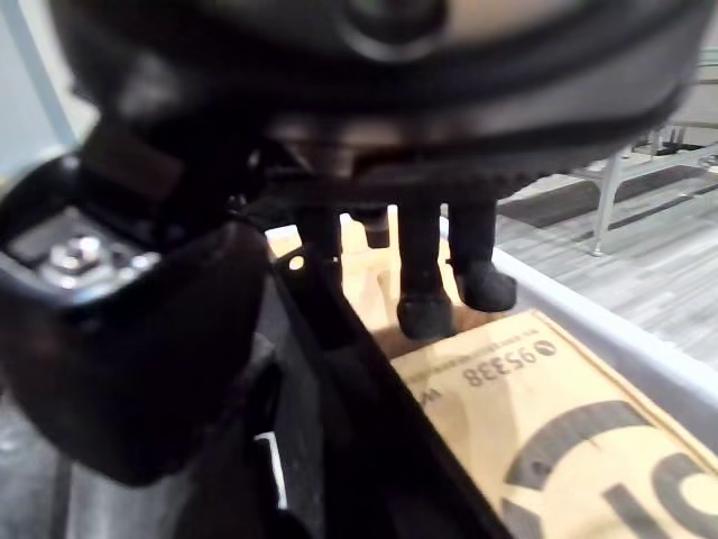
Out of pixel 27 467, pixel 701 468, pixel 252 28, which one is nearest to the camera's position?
pixel 252 28

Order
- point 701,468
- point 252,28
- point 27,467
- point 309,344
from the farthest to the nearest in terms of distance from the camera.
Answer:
1. point 27,467
2. point 701,468
3. point 309,344
4. point 252,28

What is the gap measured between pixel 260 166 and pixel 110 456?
2.01 inches

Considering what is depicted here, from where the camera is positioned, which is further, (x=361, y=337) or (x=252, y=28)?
(x=361, y=337)

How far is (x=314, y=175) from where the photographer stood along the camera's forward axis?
0.197 feet

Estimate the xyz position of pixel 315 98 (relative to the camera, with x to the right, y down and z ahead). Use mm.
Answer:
(-8, -25, 47)

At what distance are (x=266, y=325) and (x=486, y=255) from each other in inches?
2.86

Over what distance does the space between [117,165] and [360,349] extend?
51 millimetres

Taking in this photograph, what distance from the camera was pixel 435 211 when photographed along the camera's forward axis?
0.337 ft

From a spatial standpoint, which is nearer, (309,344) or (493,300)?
(309,344)

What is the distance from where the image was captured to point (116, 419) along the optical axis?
0.048 metres

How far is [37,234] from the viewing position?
0.048m

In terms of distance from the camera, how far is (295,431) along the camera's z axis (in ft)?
0.197

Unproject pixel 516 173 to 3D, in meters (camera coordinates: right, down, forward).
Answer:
(0.027, -0.019, 0.061)

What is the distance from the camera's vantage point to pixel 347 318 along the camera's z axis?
67 mm

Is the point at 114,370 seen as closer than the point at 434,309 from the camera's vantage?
Yes

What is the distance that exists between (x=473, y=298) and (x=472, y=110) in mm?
71

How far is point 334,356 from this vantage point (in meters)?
0.062

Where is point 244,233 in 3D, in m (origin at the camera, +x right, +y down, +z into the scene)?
(-0.025, -0.009, 0.066)

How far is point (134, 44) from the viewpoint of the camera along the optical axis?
4.2cm

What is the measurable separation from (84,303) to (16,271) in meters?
0.011

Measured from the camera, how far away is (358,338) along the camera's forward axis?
6.4 cm

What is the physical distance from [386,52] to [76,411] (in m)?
0.065
